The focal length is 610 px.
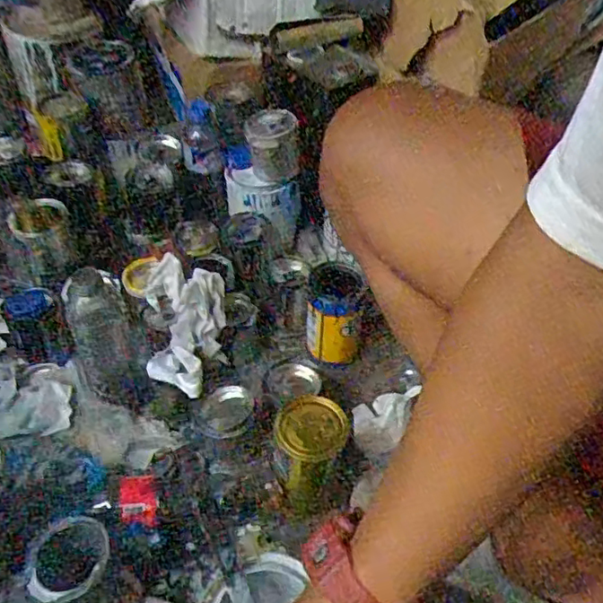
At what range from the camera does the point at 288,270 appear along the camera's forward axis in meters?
0.850

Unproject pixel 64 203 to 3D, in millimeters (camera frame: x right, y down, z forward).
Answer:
(-321, -133, 829)

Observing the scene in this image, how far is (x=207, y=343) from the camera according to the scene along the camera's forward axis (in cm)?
74.3

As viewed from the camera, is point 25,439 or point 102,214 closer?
point 25,439

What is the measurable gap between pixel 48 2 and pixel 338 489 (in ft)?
3.149

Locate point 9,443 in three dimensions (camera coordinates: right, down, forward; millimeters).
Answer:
(-337, 164, 708)

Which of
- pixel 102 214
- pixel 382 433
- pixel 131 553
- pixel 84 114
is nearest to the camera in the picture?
pixel 131 553

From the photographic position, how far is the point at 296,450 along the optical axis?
0.595 metres

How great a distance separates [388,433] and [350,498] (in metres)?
0.108

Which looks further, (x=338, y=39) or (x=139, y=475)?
(x=338, y=39)

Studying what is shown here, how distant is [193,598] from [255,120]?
581mm

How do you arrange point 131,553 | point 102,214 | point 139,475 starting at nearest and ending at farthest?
1. point 131,553
2. point 139,475
3. point 102,214

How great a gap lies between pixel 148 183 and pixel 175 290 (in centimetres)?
18.1

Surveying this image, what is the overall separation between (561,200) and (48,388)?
664 millimetres

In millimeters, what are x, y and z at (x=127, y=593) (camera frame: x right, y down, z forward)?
(-166, 279, 585)

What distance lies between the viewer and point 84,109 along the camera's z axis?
3.069 ft

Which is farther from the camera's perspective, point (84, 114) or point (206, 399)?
point (84, 114)

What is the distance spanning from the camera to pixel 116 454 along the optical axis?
0.715 m

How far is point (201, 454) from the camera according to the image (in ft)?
2.349

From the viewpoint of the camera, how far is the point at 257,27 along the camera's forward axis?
3.446ft

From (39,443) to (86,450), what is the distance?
0.056m

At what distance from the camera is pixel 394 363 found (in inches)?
32.24

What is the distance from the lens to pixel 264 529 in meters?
0.667
